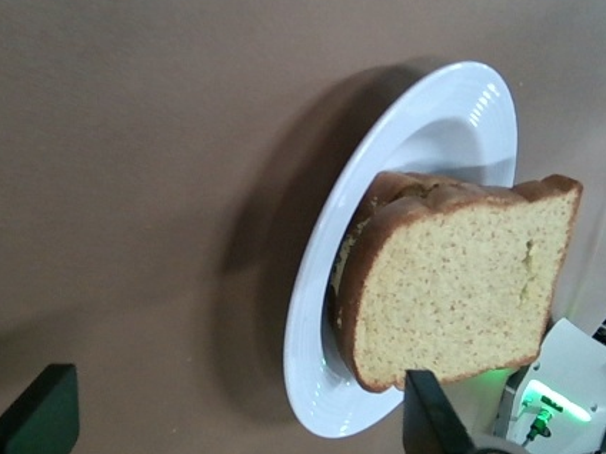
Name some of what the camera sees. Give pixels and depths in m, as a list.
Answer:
- plate (443, 127): 0.303 m

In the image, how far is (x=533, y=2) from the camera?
0.386 metres

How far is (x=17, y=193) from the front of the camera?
0.530ft

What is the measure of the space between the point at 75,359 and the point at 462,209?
0.185m

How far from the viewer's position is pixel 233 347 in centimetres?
27.1

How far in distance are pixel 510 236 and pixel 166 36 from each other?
8.06 inches

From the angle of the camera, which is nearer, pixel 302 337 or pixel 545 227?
pixel 302 337

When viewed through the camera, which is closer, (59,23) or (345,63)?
(59,23)

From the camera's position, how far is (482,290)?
0.992 ft

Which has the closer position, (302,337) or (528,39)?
(302,337)

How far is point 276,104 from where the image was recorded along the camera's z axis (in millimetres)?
231

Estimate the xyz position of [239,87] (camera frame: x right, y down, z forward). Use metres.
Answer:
(-0.025, -0.054, 0.212)

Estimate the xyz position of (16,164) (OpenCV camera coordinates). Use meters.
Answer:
(-0.085, -0.018, 0.158)

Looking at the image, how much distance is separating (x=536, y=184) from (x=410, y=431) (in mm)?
203

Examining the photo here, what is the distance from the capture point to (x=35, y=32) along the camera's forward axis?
0.485 ft

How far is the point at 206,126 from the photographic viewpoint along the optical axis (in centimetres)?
20.7

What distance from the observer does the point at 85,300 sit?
0.639 ft

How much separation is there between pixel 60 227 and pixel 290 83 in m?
0.111
